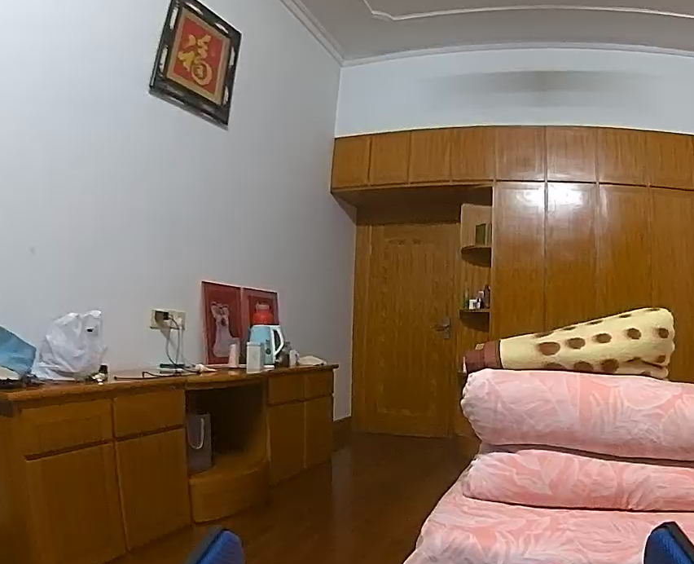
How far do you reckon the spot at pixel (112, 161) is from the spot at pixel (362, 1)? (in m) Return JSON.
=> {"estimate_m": 2.28}
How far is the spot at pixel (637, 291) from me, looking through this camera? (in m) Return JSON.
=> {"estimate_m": 3.07}
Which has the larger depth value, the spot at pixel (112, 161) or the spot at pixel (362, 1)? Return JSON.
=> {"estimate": "spot at pixel (362, 1)"}
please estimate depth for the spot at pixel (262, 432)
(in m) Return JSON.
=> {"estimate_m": 2.36}
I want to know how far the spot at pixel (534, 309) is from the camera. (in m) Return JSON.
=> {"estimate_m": 3.34}
